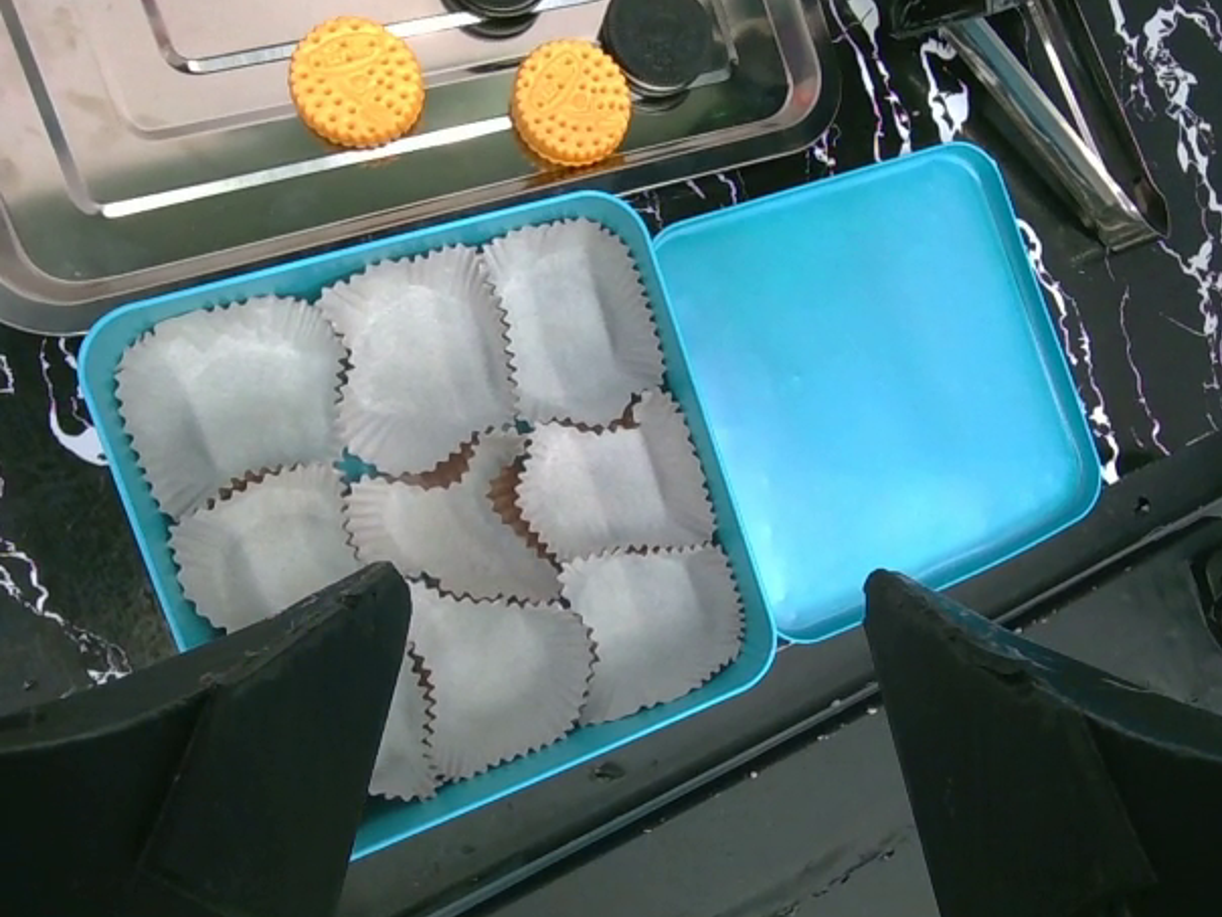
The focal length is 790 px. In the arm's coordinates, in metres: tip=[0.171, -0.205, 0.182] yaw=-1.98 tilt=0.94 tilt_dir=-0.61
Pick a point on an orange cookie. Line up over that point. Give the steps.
Orange cookie: pixel (353, 73)
Going straight down, the gripper lands at: (536, 554)
Gap right in the picture ~ -0.070 m
Gap up in the picture ~ 0.178 m
Picture right, in the arm's axes = (cos(yaw), sin(yaw)) = (cos(-1.98), sin(-1.98)) = (-0.398, -0.917)
Picture up, in the arm's axes = (-sin(yaw), cos(yaw)) = (0.917, -0.398)
Move = gap right * picture right + gap up * picture up = -0.070 * (-0.398, -0.917) + 0.178 * (0.917, -0.398) = (0.191, -0.007) m
Goal = tip + move = (0.171, -0.205) + (0.191, -0.007) = (0.362, -0.212) m
Length of the move = sqrt(0.191**2 + (-0.007)**2) = 0.191 m
Lined up before moving (within 0.02 m)? 0.191 >= 0.02, so no
